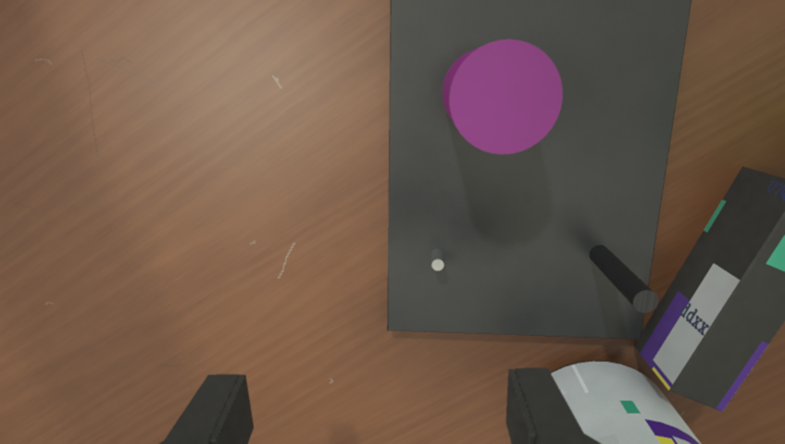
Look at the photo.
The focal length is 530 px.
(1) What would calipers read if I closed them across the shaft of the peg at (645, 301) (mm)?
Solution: 8
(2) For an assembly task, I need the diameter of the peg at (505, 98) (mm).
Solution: 33
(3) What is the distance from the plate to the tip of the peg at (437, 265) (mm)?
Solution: 13
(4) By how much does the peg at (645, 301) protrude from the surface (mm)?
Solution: 49
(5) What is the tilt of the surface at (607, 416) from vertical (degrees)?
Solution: 0
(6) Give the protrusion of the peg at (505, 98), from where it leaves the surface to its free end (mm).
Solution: 55
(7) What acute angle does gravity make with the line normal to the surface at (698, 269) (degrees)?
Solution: 90
